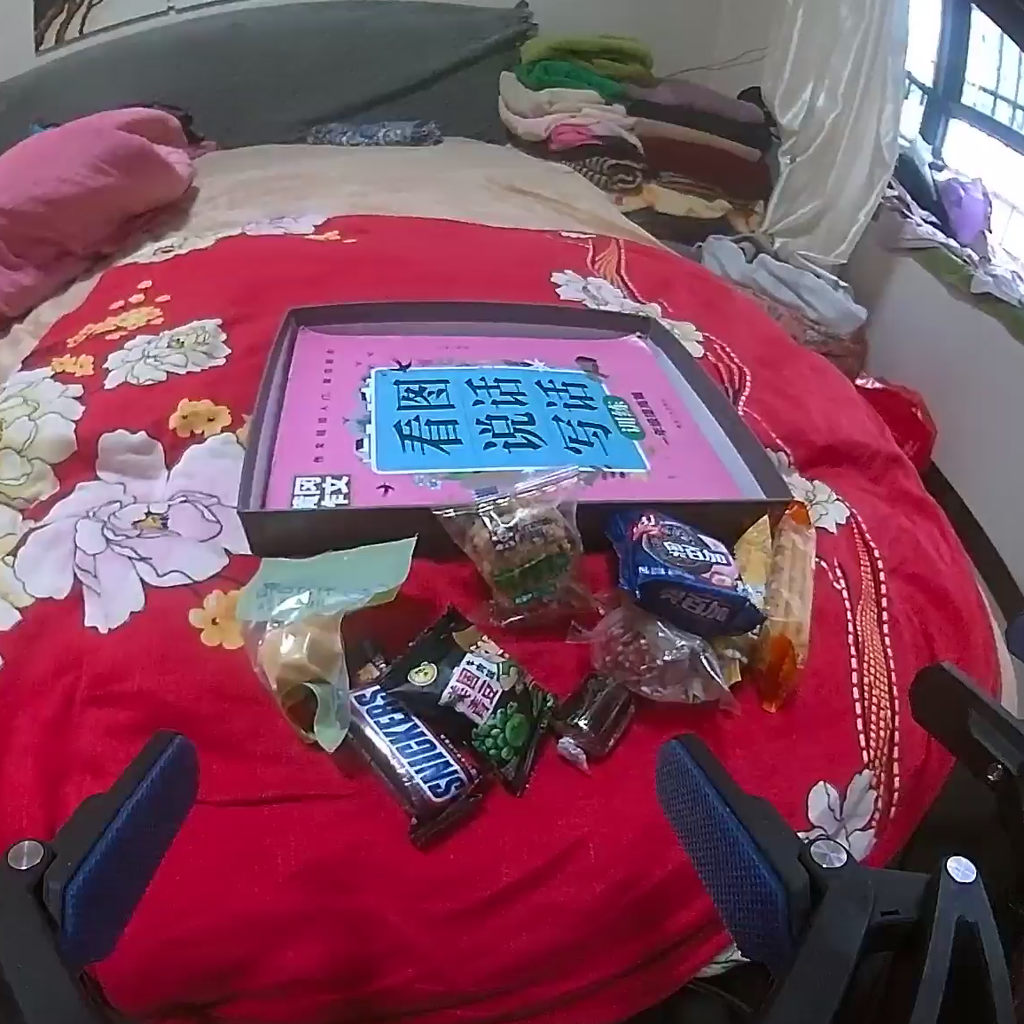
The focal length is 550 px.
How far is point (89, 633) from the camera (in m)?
0.223
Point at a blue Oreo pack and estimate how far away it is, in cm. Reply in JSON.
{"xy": [676, 569], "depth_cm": 20.5}
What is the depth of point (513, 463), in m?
0.309
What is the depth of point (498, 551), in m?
0.227
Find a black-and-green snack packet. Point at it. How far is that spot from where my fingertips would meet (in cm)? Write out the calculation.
Where the fingertips would meet: pixel (431, 721), depth ≈ 13.1 cm
Black-and-green snack packet: pixel (455, 677), depth ≈ 20.3 cm
Forward = object depth - fingertip depth = 20.3 - 13.1 = 7.2 cm
Right of the fingertips ≈ 0.9 cm
Down from the fingertips ≈ 0.2 cm
Total distance = sqrt(forward^2 + right^2 + down^2) = sqrt(7.2^2 + 0.9^2 + 0.2^2) = 7.3 cm
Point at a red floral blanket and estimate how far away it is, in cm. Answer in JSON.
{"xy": [51, 617], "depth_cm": 22.9}
